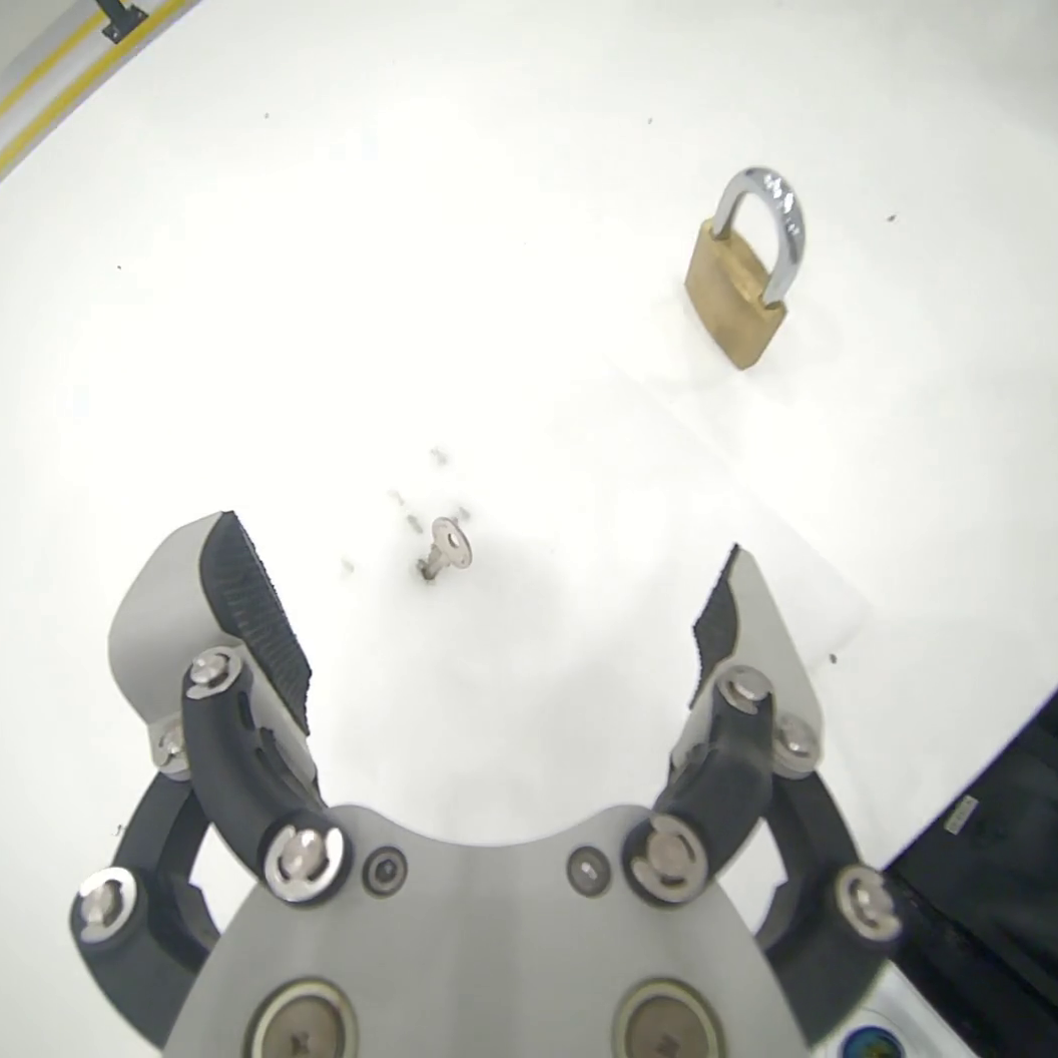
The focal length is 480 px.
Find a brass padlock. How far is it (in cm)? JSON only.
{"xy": [740, 307], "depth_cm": 15.8}
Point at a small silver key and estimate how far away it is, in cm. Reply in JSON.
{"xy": [451, 549], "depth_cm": 18.5}
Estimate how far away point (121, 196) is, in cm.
25.8
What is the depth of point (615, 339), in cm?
19.2
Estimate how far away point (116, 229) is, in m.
0.25
